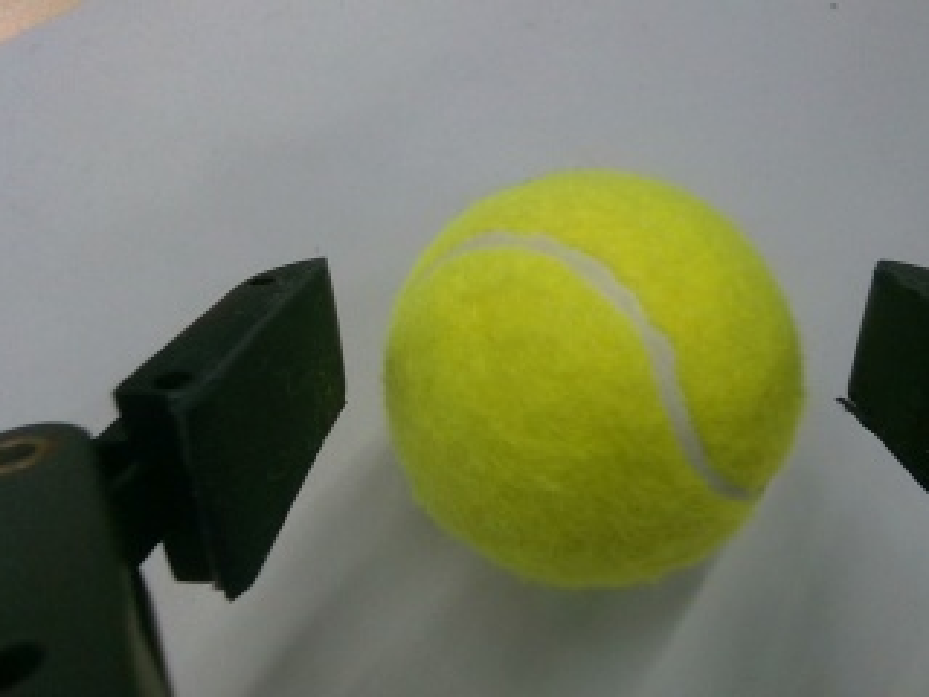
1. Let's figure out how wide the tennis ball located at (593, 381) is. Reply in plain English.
From the image, the width of the tennis ball located at (593, 381) is estimated at 0.059 meters.
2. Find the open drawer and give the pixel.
No open drawer in view, so I can't say.
